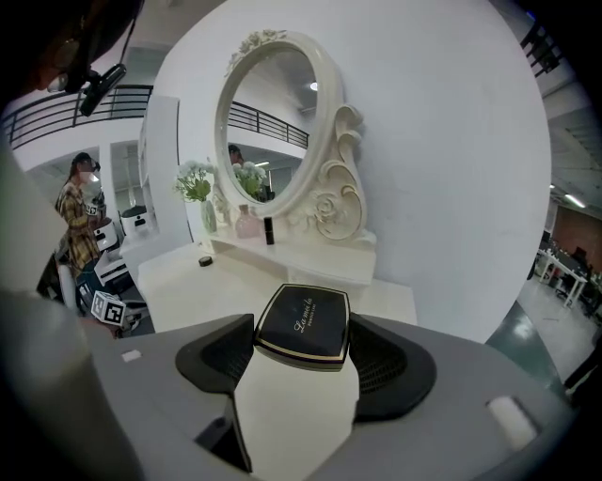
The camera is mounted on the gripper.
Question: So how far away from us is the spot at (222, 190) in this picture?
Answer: Roughly 53 cm from the viewpoint.

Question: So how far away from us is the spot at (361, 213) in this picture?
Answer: Roughly 31 cm from the viewpoint.

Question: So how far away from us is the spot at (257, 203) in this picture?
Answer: Roughly 49 cm from the viewpoint.

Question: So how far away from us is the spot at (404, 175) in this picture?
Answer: Roughly 26 cm from the viewpoint.

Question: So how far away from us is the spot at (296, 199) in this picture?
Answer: Roughly 38 cm from the viewpoint.

